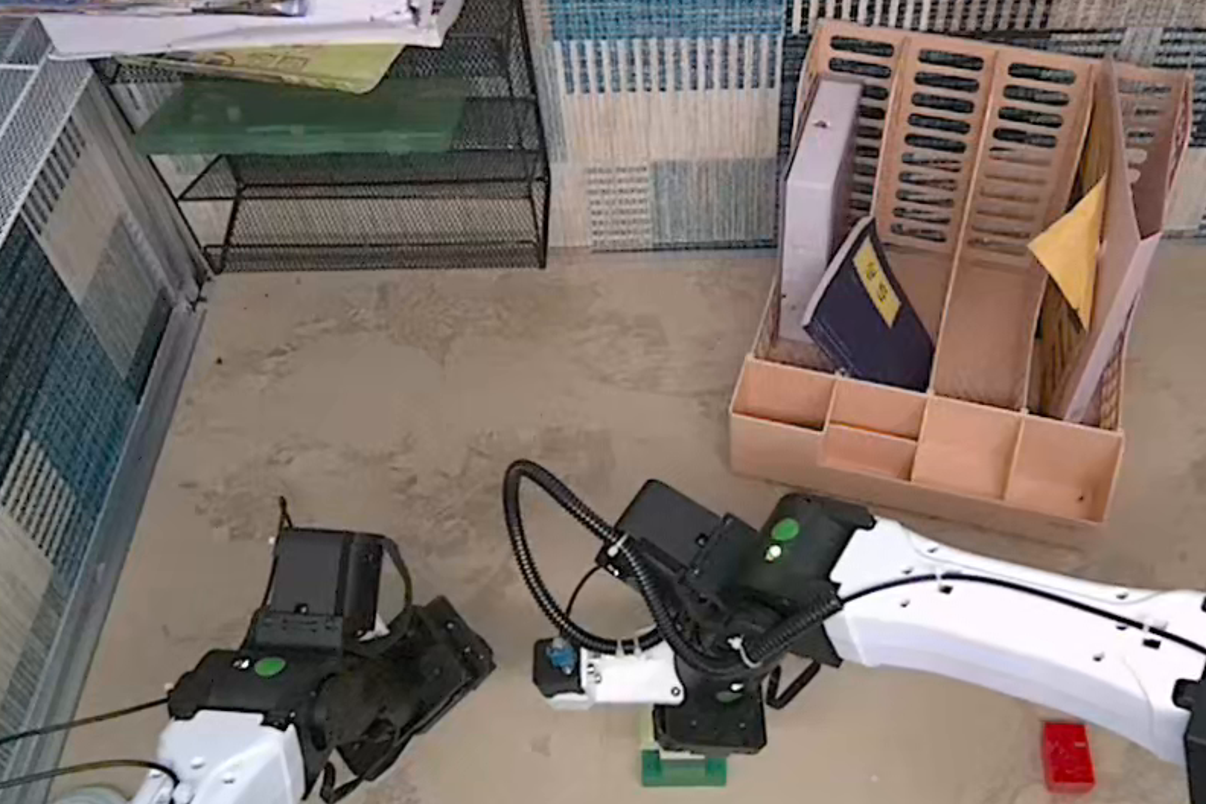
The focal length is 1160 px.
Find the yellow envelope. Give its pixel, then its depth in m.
(1069, 252), 0.880 m
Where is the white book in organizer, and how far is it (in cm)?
(818, 177), 99.2 cm
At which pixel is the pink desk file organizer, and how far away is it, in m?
(970, 236), 1.180 m
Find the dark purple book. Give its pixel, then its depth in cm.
(864, 315), 104.3 cm
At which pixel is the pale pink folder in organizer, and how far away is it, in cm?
(1094, 396), 95.2 cm
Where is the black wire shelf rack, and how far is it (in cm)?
(437, 151), 95.2 cm
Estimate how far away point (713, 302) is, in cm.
119.3
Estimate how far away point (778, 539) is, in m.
0.611
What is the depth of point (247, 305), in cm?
119.6
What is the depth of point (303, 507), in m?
1.044
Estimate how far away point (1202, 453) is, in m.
1.075
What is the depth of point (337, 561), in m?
0.671
